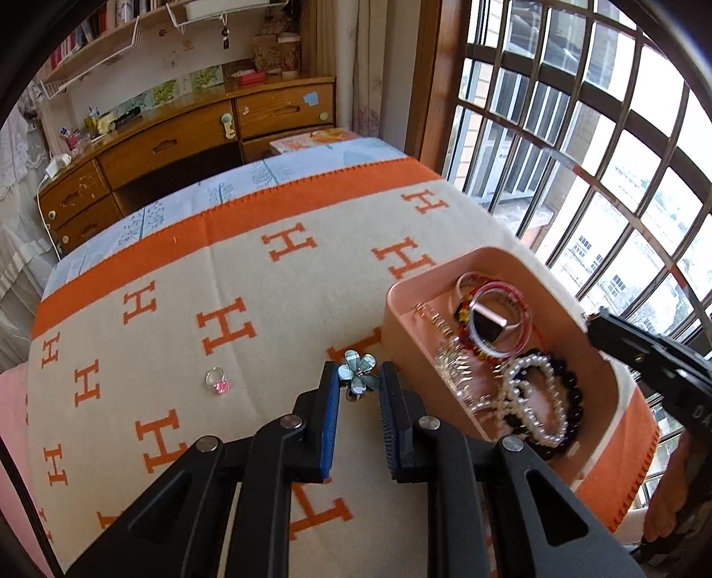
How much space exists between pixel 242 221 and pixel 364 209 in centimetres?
14.2

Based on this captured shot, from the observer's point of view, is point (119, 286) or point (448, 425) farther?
point (119, 286)

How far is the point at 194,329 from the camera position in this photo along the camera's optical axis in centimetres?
20.4

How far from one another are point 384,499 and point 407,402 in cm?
9.9

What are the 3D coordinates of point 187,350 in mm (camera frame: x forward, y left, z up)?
(193, 137, -40)

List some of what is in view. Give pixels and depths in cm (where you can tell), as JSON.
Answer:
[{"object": "grey-blue flower earring", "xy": [357, 374]}, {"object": "barred window", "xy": [601, 156]}, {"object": "pink stone", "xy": [220, 385], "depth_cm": 17.6}, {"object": "pearl bracelet", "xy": [530, 400]}, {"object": "pink jewelry tray", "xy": [403, 289], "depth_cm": 18.7}]

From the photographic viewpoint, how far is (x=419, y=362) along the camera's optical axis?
6.17 inches

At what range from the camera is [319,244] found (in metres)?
0.27

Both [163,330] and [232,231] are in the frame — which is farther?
[232,231]

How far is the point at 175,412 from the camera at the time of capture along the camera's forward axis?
0.531ft

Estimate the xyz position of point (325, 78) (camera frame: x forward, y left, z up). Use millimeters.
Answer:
(666, 96, 728)

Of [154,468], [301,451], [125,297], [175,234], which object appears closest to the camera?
[301,451]

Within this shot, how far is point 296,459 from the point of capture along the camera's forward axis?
67 millimetres

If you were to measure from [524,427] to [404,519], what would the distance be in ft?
0.32

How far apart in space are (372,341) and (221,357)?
118 mm

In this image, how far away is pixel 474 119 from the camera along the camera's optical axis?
26.86 inches

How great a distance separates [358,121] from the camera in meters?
0.83

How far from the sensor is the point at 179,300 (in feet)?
0.73
